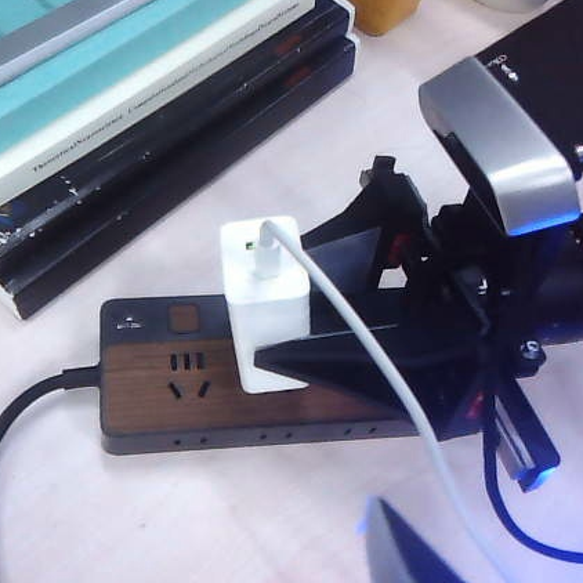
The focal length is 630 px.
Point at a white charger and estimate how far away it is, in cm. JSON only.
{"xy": [264, 304], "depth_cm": 23.6}
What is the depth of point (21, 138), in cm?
31.3
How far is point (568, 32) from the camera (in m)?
0.496
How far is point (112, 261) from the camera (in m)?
0.368
